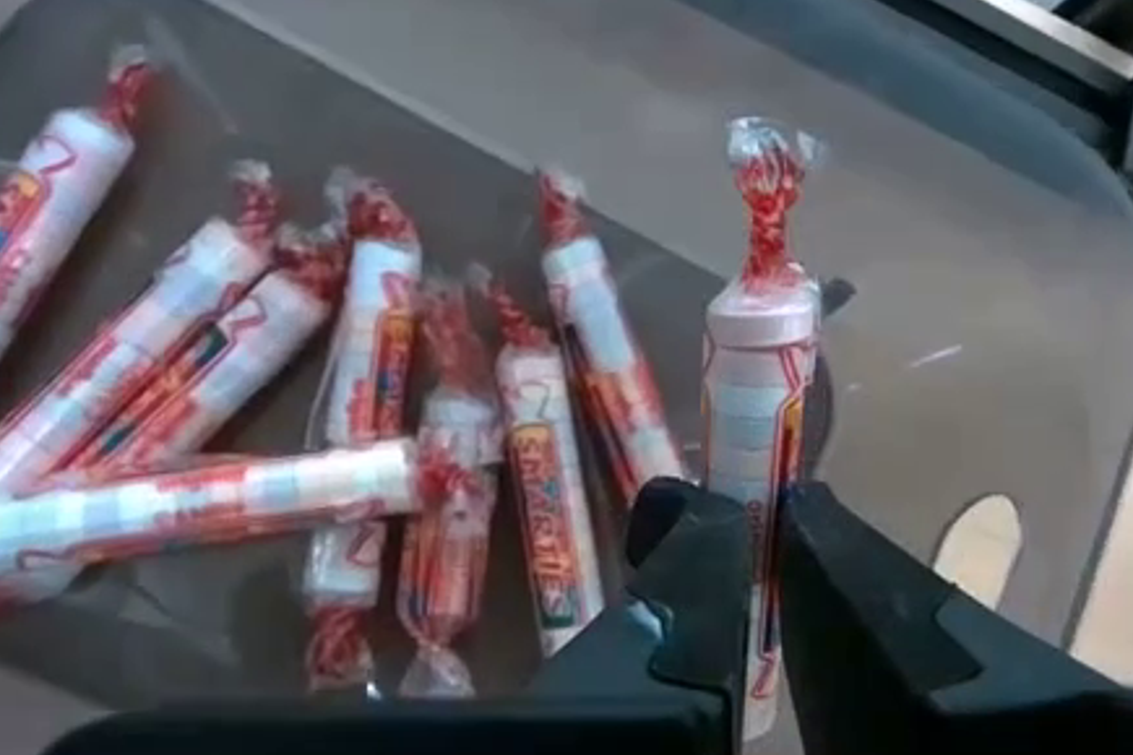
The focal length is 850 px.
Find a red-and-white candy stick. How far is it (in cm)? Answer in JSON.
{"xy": [605, 352], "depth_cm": 15.5}
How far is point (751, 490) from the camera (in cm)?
10.8
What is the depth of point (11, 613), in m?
0.139
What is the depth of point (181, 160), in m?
0.158
